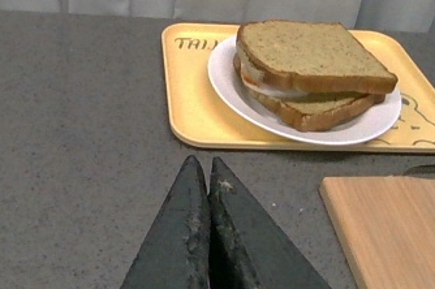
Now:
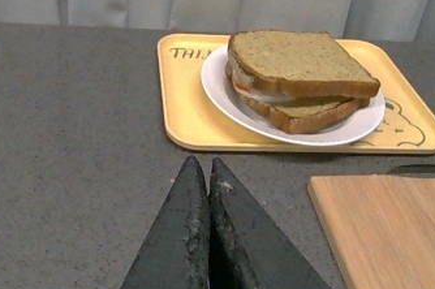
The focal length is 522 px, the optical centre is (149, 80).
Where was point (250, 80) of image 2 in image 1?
[260, 74]
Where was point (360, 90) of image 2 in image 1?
[376, 86]
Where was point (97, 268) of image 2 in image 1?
[97, 276]
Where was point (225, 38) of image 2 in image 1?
[234, 28]
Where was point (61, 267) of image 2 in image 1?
[59, 274]
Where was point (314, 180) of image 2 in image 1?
[327, 181]
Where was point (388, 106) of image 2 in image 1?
[404, 101]
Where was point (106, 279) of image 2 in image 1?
[106, 287]
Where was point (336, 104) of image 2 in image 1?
[350, 100]
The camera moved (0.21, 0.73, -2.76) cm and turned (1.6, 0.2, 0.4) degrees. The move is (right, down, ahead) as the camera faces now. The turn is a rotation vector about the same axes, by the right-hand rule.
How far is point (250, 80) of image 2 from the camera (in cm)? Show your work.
Match in image 1: (260, 74)
Lens distortion: small
Without the rotation = (260, 74) rotated by (-1.6, -0.2, -0.4) degrees = (258, 88)
Shift in x = 258 - 250 = 8 px, too small to triangulate
Depth ~ 52.8 cm
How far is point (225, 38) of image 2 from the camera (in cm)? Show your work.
Match in image 1: (234, 28)
Lens distortion: small
Without the rotation = (234, 28) rotated by (-1.6, -0.2, -0.4) degrees = (232, 42)
Shift in x = 232 - 225 = 7 px, too small to triangulate
Depth ~ 72.4 cm
